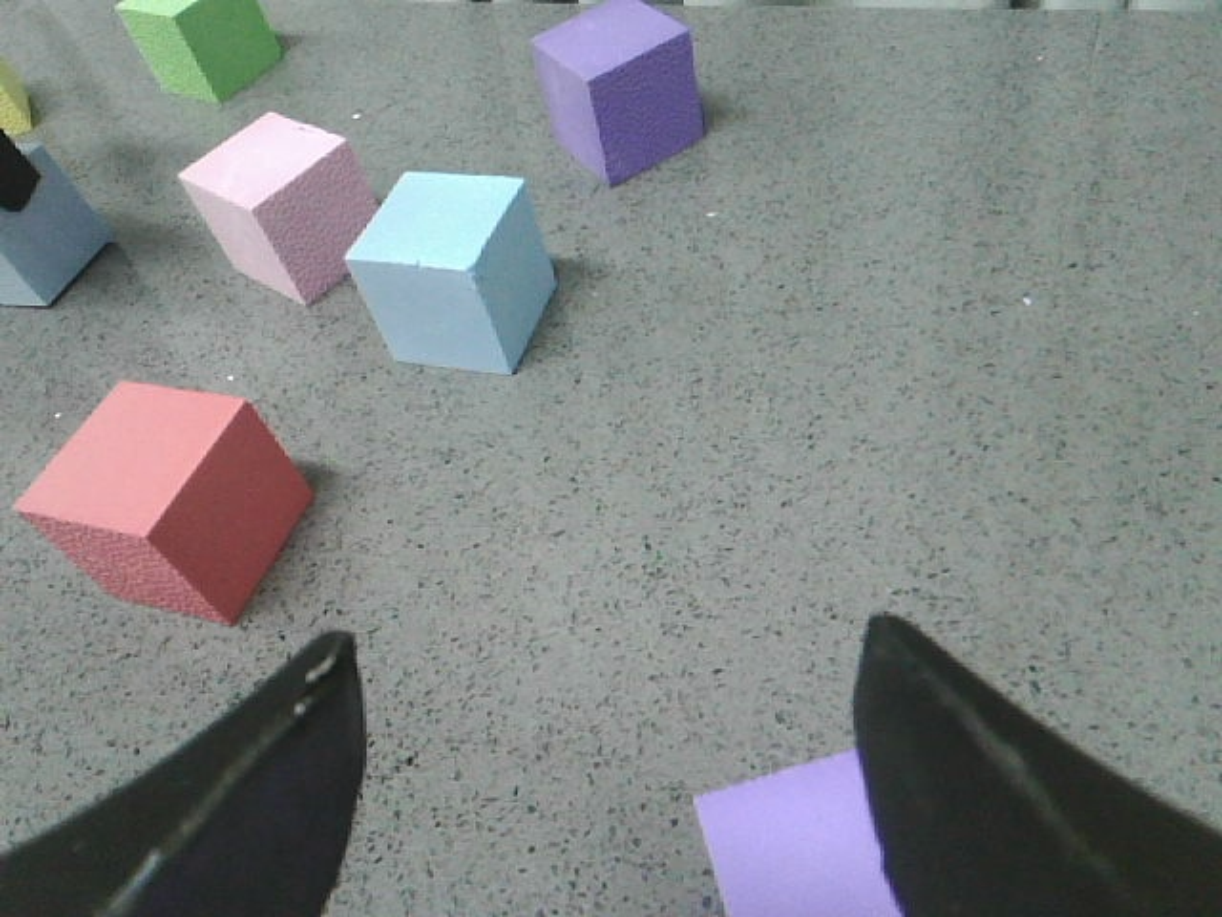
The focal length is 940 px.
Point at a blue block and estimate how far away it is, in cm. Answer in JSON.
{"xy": [451, 266], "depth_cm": 36.9}
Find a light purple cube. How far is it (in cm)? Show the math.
Pixel: (617, 65)
Edge pixels: (552, 121), (692, 51)
Size in the image = √((692 - 552)² + (121 - 51)²) = 157 px
Physical size ≈ 8.2 cm
Depth = focal length × physical size / size in the image = 940 × 8.2 / 157 = 49.1 cm
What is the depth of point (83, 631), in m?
0.36
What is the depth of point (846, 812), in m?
0.21
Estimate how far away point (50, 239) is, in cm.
50.3
